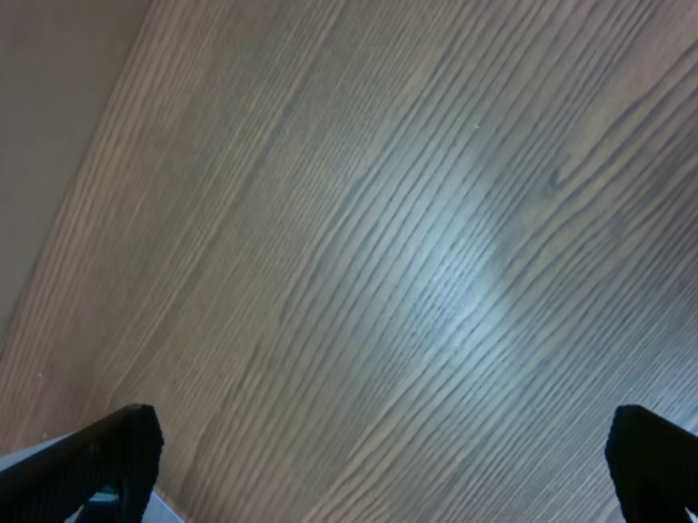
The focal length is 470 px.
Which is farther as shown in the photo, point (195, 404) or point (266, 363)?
point (195, 404)

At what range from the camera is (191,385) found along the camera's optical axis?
44.5 cm

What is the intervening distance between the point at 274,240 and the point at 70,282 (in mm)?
240

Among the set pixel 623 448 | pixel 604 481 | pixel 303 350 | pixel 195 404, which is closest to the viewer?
pixel 623 448

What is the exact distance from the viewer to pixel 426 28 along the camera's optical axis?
339 millimetres

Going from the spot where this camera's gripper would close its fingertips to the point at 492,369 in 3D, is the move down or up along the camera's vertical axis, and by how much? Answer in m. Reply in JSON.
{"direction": "down", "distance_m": 0.045}

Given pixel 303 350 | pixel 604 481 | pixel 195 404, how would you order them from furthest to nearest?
pixel 195 404
pixel 303 350
pixel 604 481

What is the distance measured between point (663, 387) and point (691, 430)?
0.03 metres

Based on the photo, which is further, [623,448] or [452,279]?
[452,279]

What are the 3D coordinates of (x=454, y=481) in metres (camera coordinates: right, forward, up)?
(0.082, 0.358, -0.169)

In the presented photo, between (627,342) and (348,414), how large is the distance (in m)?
0.22

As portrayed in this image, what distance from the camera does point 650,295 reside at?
11.73 inches

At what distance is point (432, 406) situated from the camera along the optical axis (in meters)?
0.36

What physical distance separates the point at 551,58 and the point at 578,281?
15.2 cm

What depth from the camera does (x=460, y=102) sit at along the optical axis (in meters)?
0.33

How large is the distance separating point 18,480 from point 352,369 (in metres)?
0.33

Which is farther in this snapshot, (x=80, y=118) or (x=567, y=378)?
(x=80, y=118)

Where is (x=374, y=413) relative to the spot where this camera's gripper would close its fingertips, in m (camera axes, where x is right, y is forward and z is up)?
(0.016, 0.284, -0.087)

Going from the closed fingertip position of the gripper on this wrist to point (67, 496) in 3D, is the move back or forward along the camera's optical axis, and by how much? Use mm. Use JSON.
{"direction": "back", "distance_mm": 23}

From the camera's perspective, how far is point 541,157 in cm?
31.7

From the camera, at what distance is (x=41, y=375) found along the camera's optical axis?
51.8 cm

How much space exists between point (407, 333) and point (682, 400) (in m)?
0.19

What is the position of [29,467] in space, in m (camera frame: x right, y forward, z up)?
(-0.045, 0.070, -0.029)

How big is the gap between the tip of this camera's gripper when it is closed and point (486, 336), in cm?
26.4

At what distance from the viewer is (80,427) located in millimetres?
504

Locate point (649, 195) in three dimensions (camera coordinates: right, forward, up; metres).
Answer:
(0.196, 0.294, 0.043)

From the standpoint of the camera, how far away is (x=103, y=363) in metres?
0.48
